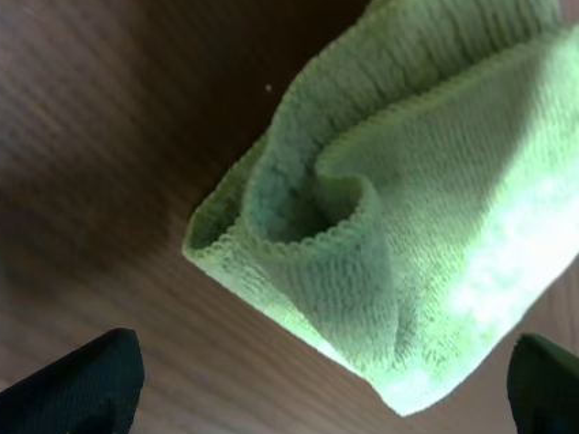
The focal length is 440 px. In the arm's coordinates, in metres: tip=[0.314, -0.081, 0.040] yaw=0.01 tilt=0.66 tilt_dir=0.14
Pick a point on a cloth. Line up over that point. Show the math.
Cloth: at (454, 182)
Where the gripper would land: (253, 294)
Error right in the picture ≈ 0.057 m
Error up in the picture ≈ 0.024 m
Picture right, in the arm's axes = (cos(yaw), sin(yaw)) = (cos(0.01), sin(0.01)) = (1.000, 0.010)
Picture up, in the arm's axes = (-sin(yaw), cos(yaw)) = (-0.010, 1.000)
Move = error right × picture right + error up × picture up = 0.057 × (1.000, 0.010) + 0.024 × (-0.010, 1.000) = (0.057, 0.025) m
Target = tip + move = (0.314, -0.081) + (0.057, 0.025) = (0.371, -0.056) m
Distance to move = √(0.057² + 0.025²) = 0.062 m
Already lined up (within 0.02 m)? 0.062 ≥ 0.02, so no
